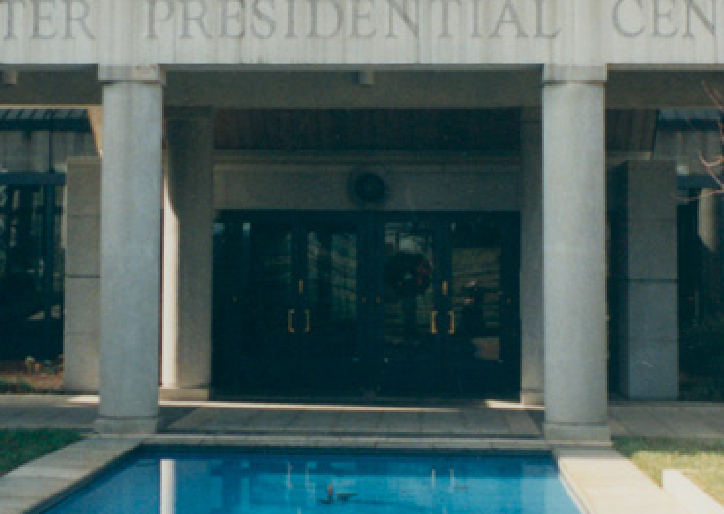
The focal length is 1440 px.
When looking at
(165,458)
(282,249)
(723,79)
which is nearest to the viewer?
(165,458)

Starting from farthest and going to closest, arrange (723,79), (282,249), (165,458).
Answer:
(282,249)
(723,79)
(165,458)

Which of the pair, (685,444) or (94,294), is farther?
(94,294)

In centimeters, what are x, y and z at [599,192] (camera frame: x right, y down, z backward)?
(263, -72, -1601)

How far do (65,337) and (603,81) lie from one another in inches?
398

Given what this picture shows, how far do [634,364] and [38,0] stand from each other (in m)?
10.4

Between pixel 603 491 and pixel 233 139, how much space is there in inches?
414

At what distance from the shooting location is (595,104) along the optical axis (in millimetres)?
15816

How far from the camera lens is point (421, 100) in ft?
62.2

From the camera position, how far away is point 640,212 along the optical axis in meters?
21.4

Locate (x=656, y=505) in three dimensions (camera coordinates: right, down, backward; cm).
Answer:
(243, 205, -1220)

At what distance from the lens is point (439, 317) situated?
21836mm

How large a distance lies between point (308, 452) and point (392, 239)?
6.68 meters

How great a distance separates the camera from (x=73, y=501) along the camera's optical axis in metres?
12.7

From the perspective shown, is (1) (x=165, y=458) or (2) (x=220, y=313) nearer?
(1) (x=165, y=458)

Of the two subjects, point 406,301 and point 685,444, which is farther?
point 406,301

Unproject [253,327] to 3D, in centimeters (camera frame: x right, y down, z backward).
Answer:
(-167, 107, -2210)

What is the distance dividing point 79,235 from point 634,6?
10.0 meters

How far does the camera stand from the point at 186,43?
15.9 meters

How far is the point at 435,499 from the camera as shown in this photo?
43.6ft

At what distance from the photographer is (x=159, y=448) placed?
51.4 feet

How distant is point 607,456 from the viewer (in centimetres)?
1503

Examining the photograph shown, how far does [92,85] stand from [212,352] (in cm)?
460
